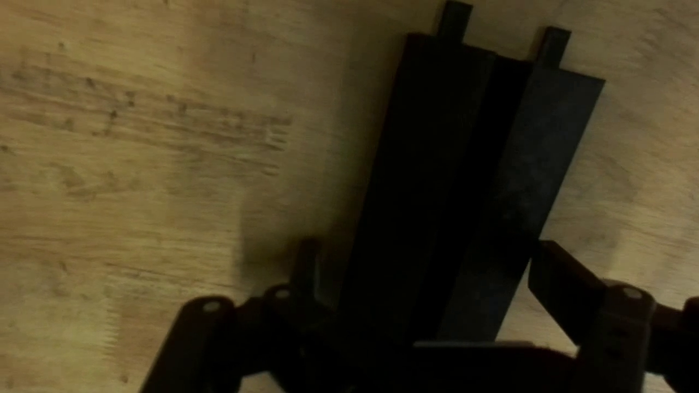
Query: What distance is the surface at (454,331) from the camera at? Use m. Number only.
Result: 0.156
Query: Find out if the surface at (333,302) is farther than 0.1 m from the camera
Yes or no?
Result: Yes
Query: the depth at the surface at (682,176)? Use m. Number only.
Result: 0.158
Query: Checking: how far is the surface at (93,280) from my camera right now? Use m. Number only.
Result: 0.158
